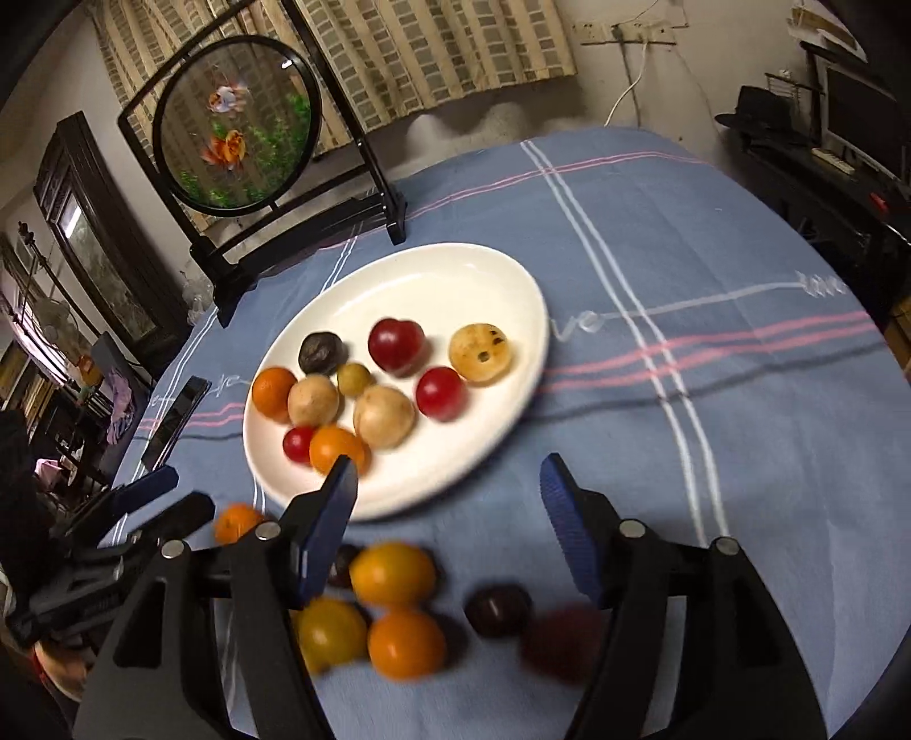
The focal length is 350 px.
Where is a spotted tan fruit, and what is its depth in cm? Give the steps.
Location: (480, 352)
Edge pixels: (455, 370), (505, 337)
Size in pixels = √((505 − 455)² + (370 − 337)²) = 60 px
Physical size ≈ 3.7 cm
Distance from the camera = focal length × physical size / size in pixels = 350 × 3.7 / 60 = 21.6 cm
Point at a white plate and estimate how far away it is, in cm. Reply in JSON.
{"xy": [484, 285], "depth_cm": 27.7}
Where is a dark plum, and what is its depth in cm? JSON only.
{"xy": [499, 611], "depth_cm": 12.5}
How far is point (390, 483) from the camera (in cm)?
20.5
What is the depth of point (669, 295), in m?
0.212
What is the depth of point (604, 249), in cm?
26.6
